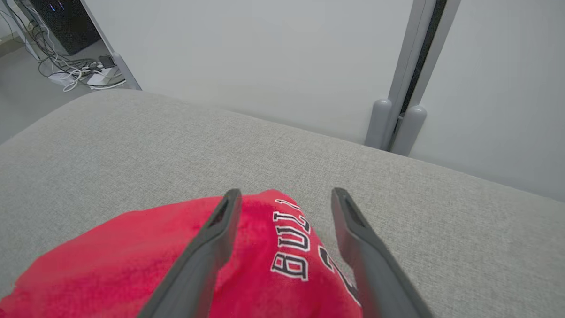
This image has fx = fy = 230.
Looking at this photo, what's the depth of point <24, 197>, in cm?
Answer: Roughly 25 cm from the viewpoint.
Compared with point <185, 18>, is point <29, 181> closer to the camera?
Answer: Yes
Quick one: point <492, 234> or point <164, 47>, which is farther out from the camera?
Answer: It's point <164, 47>.
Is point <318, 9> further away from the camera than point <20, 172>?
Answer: Yes
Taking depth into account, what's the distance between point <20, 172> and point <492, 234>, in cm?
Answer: I'd say 52 cm.
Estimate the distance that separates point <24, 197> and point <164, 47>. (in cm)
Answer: 67 cm
